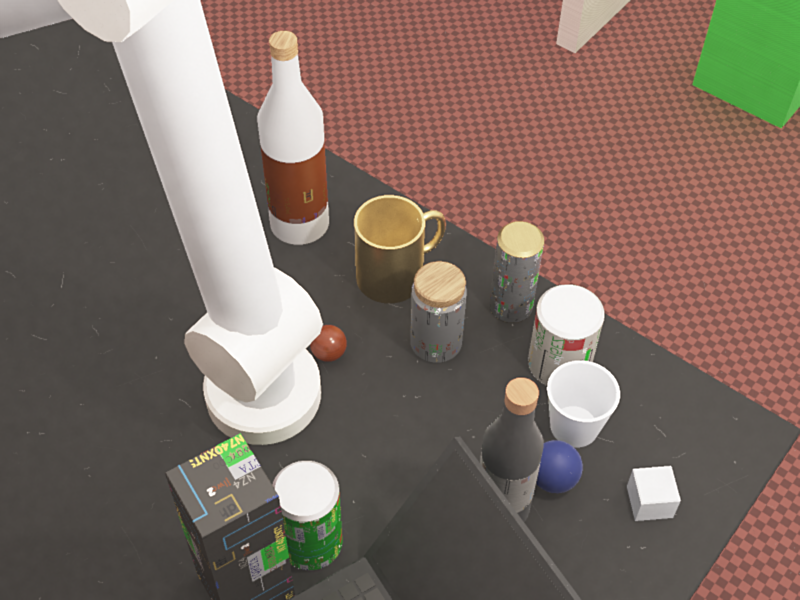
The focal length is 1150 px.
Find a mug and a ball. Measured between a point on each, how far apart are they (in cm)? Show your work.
Mug: at (391, 229), depth ~ 141.7 cm
Ball: at (329, 343), depth ~ 132.3 cm
Offset in the image plane ~ 15.4 cm
Depth offset = 141.7 - 132.3 = 9.4 cm
Total distance = sqrt(offset in the image plane**2 + depth offset**2) = sqrt(15.4**2 + 9.4**2) = 18.0 cm
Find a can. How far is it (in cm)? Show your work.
Position in the image: (564, 329)
Edge pixels: (533, 330), (597, 342)
Apparent size = sqrt((597 - 533)**2 + (342 - 330)**2) = 65 px
Actual size ~ 7.1 cm
Distance from the camera = focal length * actual size / apparent size = 1150 * 7.1 / 65 = 125.6 cm
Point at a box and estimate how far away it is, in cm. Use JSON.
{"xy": [233, 524], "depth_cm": 99.4}
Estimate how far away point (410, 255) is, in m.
1.34
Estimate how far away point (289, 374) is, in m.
1.26
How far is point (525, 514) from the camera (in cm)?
121.6
